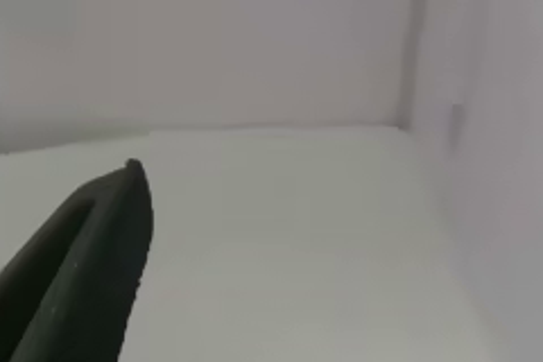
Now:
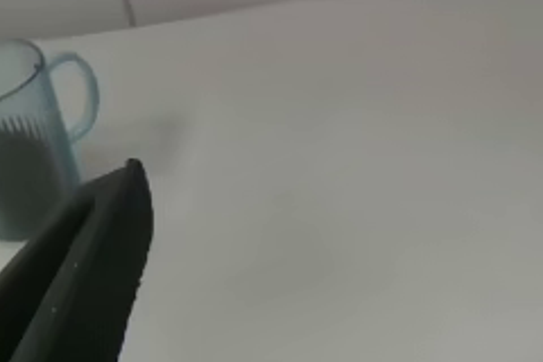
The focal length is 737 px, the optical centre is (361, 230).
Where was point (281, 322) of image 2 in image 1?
out of view
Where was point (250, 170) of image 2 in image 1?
hidden
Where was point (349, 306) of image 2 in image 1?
out of view
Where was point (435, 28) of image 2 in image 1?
[305, 169]
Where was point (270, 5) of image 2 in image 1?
[139, 130]
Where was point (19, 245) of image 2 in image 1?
out of view
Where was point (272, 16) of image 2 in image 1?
[141, 144]
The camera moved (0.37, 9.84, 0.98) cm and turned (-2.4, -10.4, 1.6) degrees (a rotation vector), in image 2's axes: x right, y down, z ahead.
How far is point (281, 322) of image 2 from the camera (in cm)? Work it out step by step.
Same point in image 1: out of view, so can't triangulate
Depth by eye ≈ 42.3 cm
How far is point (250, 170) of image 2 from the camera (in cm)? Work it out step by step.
Same point in image 1: hidden, so can't triangulate
Depth by eye ≈ 52.8 cm
